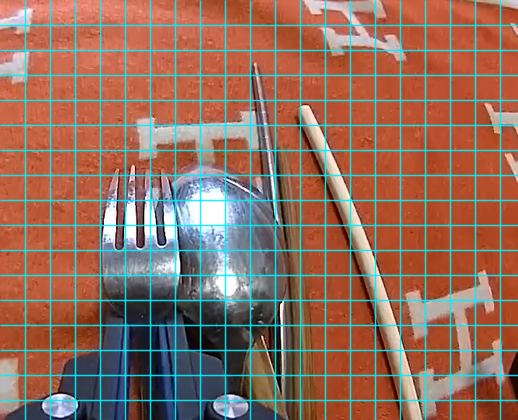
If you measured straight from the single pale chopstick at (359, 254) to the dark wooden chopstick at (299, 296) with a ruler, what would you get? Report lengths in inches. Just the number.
1.1

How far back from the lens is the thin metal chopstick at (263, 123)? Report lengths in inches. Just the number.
6.4

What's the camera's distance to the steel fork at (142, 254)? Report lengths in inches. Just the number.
4.4

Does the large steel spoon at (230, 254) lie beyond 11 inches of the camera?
no

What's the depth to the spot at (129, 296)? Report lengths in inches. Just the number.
4.2

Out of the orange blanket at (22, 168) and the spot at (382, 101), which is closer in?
orange blanket at (22, 168)

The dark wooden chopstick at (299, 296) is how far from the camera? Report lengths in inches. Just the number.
5.4

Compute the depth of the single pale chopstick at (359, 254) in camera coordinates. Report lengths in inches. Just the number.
5.9

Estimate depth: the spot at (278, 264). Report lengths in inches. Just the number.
5.0

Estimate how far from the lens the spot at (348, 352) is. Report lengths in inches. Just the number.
5.4

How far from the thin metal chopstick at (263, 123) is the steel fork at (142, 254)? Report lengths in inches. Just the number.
2.9

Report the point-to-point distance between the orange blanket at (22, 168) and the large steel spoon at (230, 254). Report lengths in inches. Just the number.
3.1

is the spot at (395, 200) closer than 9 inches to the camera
yes

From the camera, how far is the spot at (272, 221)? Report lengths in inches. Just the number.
5.3

